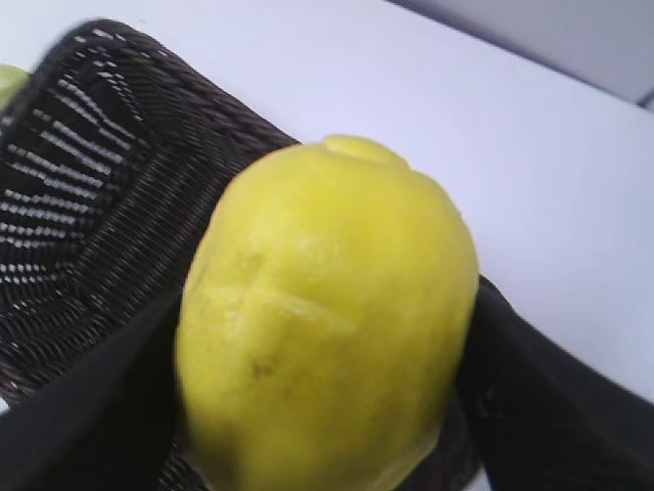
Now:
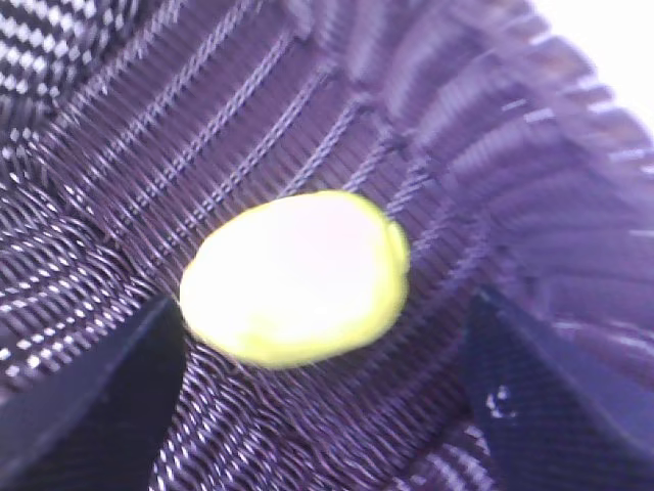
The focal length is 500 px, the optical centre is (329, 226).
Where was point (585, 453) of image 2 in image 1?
on the gripper
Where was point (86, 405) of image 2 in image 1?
on the gripper
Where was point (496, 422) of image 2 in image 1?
on the gripper
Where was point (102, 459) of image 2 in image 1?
on the gripper
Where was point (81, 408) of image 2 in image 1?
on the gripper
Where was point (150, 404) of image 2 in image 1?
on the gripper
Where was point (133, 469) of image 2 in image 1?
on the gripper
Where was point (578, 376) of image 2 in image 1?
on the gripper
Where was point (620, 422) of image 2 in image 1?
on the gripper
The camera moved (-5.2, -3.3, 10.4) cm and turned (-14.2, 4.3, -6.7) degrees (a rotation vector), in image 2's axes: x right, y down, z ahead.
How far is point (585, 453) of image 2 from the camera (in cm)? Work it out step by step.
Same point in image 1: it moves with the camera, so can't triangulate
Depth by eye: about 6.8 cm
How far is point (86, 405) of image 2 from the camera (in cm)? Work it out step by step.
Same point in image 1: it moves with the camera, so can't triangulate
Depth by eye: about 7.7 cm
